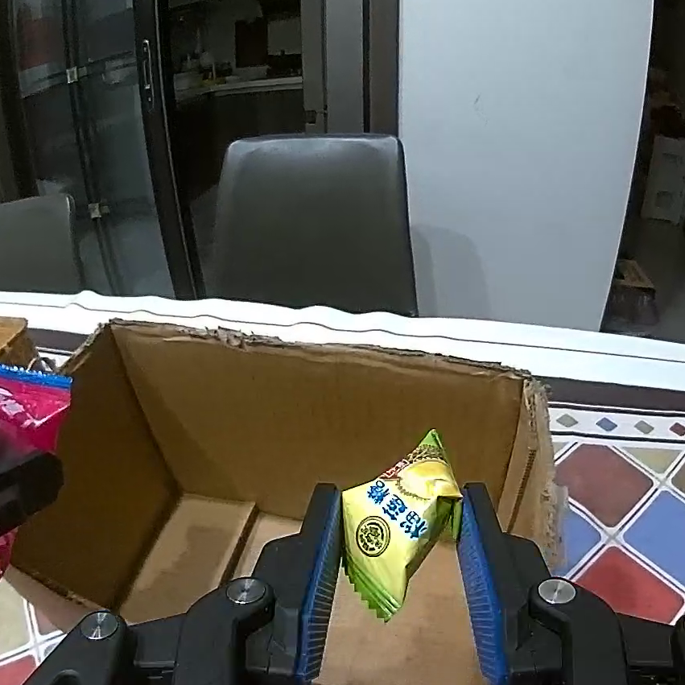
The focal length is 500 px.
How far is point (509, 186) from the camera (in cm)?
116.9
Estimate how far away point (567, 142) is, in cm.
107.4
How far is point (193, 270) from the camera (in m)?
1.593
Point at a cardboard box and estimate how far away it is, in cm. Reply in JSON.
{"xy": [197, 443], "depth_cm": 28.9}
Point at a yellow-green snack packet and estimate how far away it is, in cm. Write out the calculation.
Pixel: (394, 516)
Opposite edges: (345, 569), (459, 490)
Size in pixels = sqrt((459 - 345)^2 + (569 - 490)^2) = 139 px
Actual size: about 3.2 cm
Distance = focal length * actual size / size in pixels = 500 * 3.2 / 139 = 11.5 cm
